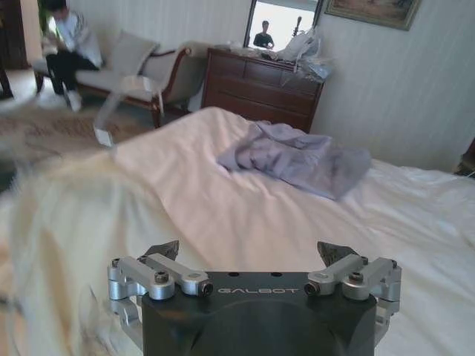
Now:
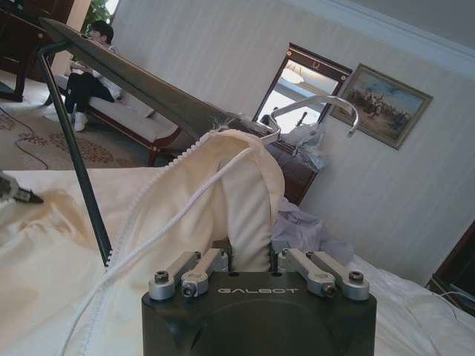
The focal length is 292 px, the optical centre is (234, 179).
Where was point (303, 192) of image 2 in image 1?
[313, 107]
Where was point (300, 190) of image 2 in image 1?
[309, 107]
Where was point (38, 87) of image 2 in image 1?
[22, 76]
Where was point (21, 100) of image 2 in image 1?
[12, 96]
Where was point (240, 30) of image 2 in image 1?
out of view
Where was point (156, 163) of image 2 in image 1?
[162, 120]
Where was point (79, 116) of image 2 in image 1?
[72, 94]
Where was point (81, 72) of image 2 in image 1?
[56, 50]
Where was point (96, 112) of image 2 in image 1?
[86, 86]
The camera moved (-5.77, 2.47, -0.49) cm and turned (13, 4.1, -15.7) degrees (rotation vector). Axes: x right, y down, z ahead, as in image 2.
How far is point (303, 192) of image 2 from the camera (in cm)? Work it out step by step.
Match in image 1: (313, 107)
Lens distortion: small
With the camera's turn undone = (313, 107) rotated by (-13, -4.1, 15.7) degrees = (297, 195)
Disparity in x = 297 - 303 = -6 px, too small to triangulate
Estimated depth ≈ 285.4 cm
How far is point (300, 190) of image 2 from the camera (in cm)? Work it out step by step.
Match in image 1: (309, 107)
Lens distortion: small
With the camera's turn undone = (309, 107) rotated by (-13, -4.1, 15.7) degrees = (293, 194)
Disparity in x = 293 - 300 = -7 px, too small to triangulate
Estimated depth ≈ 286.2 cm
